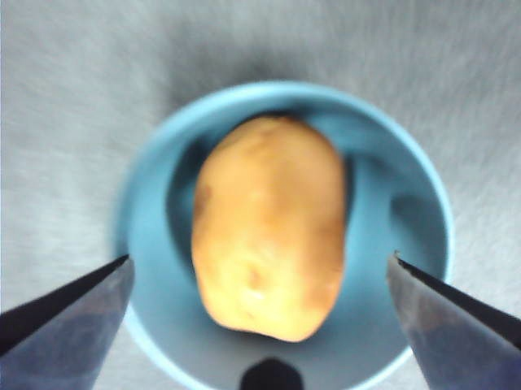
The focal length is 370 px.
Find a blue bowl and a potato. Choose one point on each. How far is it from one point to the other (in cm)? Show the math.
Blue bowl: pixel (407, 211), depth ≈ 15.1 cm
Potato: pixel (269, 223), depth ≈ 13.8 cm
Gap across the image ≈ 5.7 cm
Depth gap = 15.1 − 13.8 = 1.3 cm
Distance = √(gap across the image² + depth gap²) = √(5.7² + 1.3²) = 5.8 cm
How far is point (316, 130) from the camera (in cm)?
14.8
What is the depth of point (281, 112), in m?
0.15
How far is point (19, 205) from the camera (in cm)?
18.4
